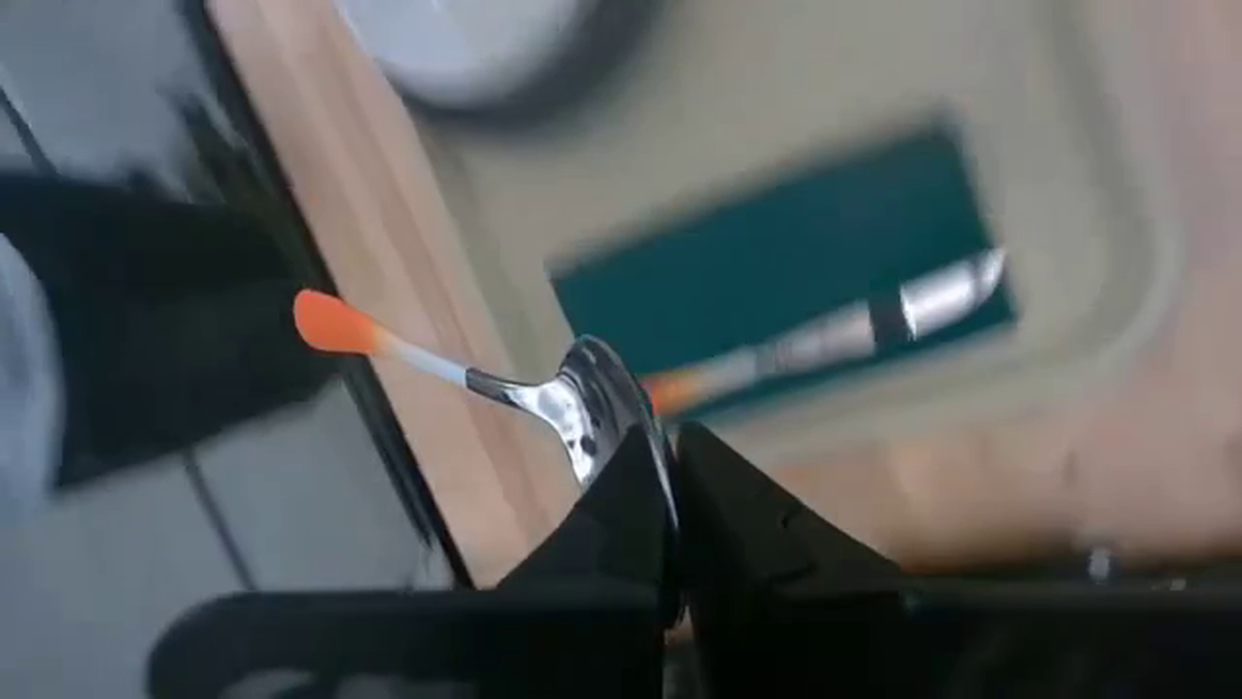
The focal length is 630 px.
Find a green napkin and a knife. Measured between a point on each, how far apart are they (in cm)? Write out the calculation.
Green napkin: pixel (709, 282), depth ≈ 37.3 cm
Knife: pixel (895, 319), depth ≈ 33.5 cm
Offset across the image ≈ 9.8 cm
Depth offset = 37.3 − 33.5 = 3.8 cm
Total distance = √(offset across the image² + depth offset²) = √(9.8² + 3.8²) = 10.5 cm
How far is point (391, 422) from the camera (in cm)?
51.4
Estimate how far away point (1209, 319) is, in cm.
28.6
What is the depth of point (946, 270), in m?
0.322
